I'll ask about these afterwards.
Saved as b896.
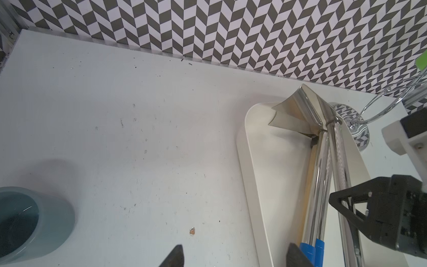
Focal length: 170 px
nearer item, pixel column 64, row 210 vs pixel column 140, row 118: pixel column 64, row 210
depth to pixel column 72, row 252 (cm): 24.8
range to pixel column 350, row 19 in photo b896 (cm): 42.6
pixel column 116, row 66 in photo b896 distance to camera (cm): 41.2
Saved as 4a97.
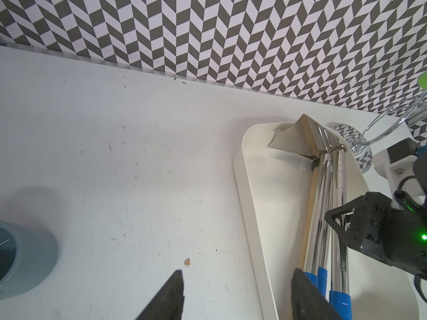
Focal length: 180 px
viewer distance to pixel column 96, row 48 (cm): 42.3
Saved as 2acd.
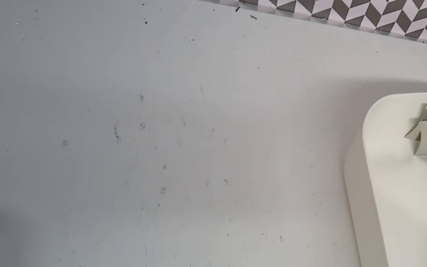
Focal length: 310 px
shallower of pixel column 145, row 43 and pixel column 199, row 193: pixel column 199, row 193
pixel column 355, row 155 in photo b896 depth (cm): 35.7
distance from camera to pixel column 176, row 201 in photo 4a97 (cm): 32.8
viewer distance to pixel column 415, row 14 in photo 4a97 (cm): 38.4
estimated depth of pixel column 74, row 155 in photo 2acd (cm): 34.8
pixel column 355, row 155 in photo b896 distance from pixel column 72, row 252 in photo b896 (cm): 54.6
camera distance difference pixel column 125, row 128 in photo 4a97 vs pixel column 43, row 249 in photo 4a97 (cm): 14.3
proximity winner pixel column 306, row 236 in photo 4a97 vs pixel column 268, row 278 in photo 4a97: pixel column 268, row 278 in photo 4a97
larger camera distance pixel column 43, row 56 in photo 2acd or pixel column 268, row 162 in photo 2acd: pixel column 43, row 56 in photo 2acd
